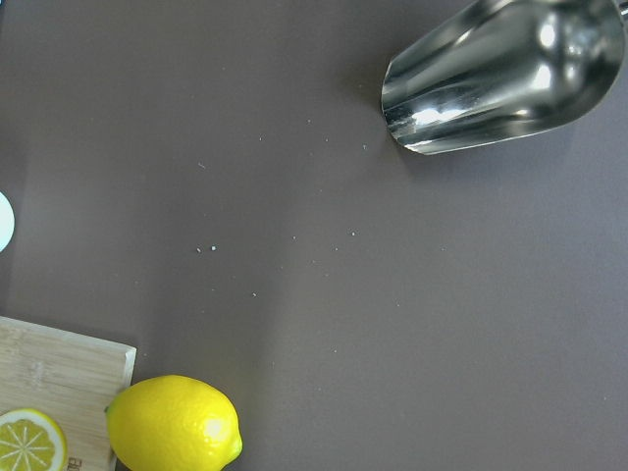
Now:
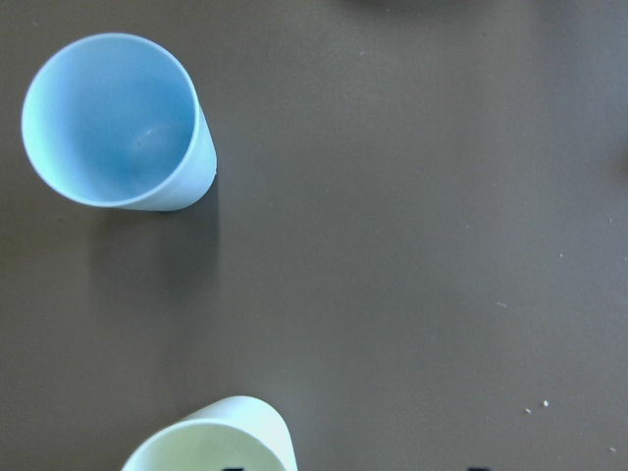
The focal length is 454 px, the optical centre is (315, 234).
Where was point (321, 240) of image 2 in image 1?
[75, 80]
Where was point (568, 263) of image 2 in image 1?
[264, 147]
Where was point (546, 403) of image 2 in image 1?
[213, 248]
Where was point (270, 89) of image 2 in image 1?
out of view
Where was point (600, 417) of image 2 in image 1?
[252, 269]
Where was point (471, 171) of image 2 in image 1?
[208, 52]
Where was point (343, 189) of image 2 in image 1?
[102, 43]
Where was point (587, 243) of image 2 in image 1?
[284, 135]
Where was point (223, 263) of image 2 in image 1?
out of view
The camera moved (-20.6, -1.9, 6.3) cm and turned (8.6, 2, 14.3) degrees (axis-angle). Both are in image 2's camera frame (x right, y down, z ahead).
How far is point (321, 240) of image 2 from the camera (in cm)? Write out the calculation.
Match in image 1: (75, 80)
Lens distortion: small
Without the rotation = (75, 80) rotated by (-8.6, -2, -14.3) degrees = (40, 214)
Parallax in x = 40 - 321 = -281 px
Pixels from centre = 40 - 315 = -275 px
Depth = (focal length × move right - pixels from centre × move ahead) / parallax = (454 × (-20.6) - (-275) × 6.3) / (-281) = (-9352.4 - (-1732.5)) / (-281) = -7619.9 / (-281) = 27.1 cm
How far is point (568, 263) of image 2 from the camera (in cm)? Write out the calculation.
Match in image 1: (264, 147)
Lens distortion: small
Without the rotation = (264, 147) rotated by (-8.6, -2, -14.3) degrees = (238, 232)
Parallax in x = 238 - 568 = -330 px
Pixels from centre = 238 - 315 = -77 px
Depth = (focal length × move right - pixels from centre × move ahead) / parallax = (454 × (-20.6) - (-77) × 6.3) / (-330) = (-9352.4 - (-485.1)) / (-330) = -8867.3 / (-330) = 26.9 cm
